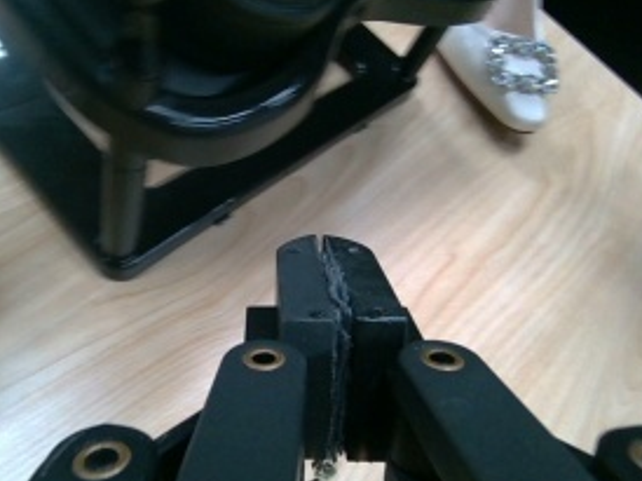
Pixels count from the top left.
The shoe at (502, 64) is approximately five centimetres in width.
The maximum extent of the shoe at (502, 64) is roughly eight centimetres.
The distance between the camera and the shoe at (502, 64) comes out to thirty-six centimetres.
